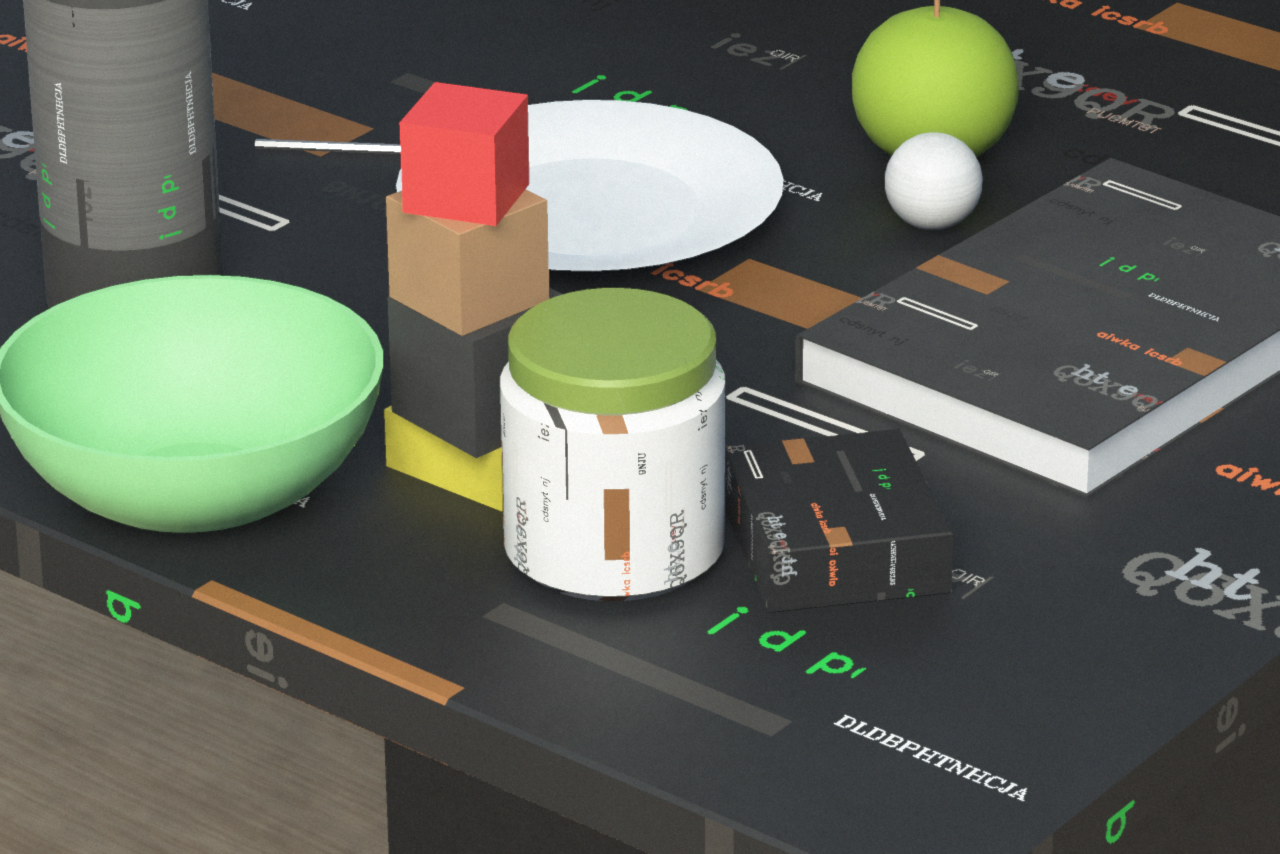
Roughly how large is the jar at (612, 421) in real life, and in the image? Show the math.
Physical size ≈ 12.1 cm
Edges: (612, 288), (612, 600)
Size in pixels = 600 - 288 = 312 px
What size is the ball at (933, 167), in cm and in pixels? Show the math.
Physical size ≈ 4.2 cm
Edges: (933, 132), (933, 229)
Size in pixels = 229 - 132 = 97 px
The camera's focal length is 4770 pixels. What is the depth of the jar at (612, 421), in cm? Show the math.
Distance from the camera = focal length · physical size / size in pixels = 4770 · 12.1 / 312 = 185.0 cm
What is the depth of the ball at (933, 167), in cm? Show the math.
Distance from the camera = focal length · physical size / size in pixels = 4770 · 4.2 / 97 = 206.5 cm
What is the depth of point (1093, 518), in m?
1.874
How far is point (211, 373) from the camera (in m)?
1.941
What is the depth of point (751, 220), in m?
2.071
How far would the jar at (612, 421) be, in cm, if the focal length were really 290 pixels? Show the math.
Distance from the camera = focal length · physical size / size in pixels = 290 · 12.1 / 312 = 11.2 cm
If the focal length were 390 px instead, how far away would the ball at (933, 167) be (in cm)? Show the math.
Distance from the camera = focal length · physical size / size in pixels = 390 · 4.2 / 97 = 16.9 cm
